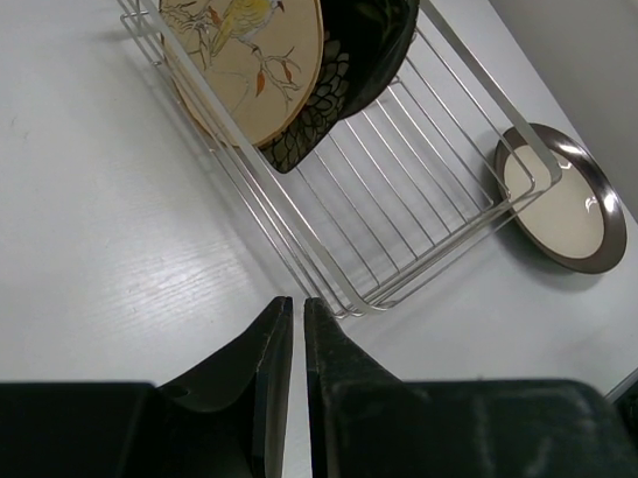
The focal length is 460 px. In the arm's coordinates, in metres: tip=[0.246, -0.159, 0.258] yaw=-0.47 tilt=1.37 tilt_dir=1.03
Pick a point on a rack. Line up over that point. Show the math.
Rack: pixel (405, 202)
Going straight down, the gripper lands at: (194, 409)
Gap right in the image ≈ 0.210 m
Gap up in the image ≈ 0.238 m
Image right, in the arm's axes = (cos(yaw), sin(yaw)) = (cos(-0.47), sin(-0.47)) = (0.892, -0.453)
Image up, in the arm's axes = (-sin(yaw), cos(yaw)) = (0.453, 0.892)
Move = gap right × image right + gap up × image up = 0.210 × (0.892, -0.453) + 0.238 × (0.453, 0.892) = (0.295, 0.117) m
New position = tip + move = (0.246, -0.159) + (0.295, 0.117) = (0.541, -0.042) m
Length of the move = √(0.295² + 0.117²) = 0.317 m
Lined up to begin with (within 0.02 m)? 0.317 ≥ 0.02, so no
